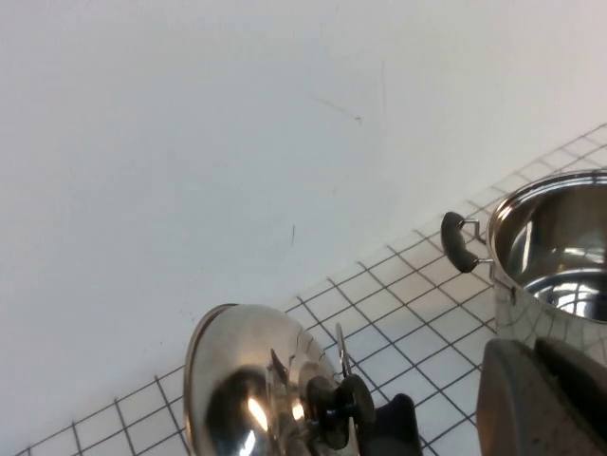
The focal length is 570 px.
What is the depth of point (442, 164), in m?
0.781
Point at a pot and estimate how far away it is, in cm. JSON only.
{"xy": [546, 232], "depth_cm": 64.9}
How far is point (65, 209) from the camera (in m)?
0.538
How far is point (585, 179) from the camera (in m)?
0.621
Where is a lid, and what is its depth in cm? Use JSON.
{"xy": [262, 393], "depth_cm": 40.8}
